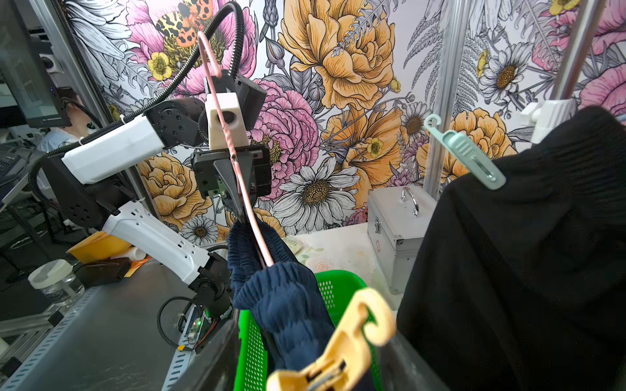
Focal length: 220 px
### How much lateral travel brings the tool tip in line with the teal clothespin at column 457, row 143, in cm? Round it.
11cm right, more or less.

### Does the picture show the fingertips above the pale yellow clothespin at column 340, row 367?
Yes.

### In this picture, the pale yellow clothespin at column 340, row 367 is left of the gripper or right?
Going by the photo, right.

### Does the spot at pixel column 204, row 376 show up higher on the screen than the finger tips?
No.

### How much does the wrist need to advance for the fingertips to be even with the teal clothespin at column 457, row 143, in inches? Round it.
4in or so.

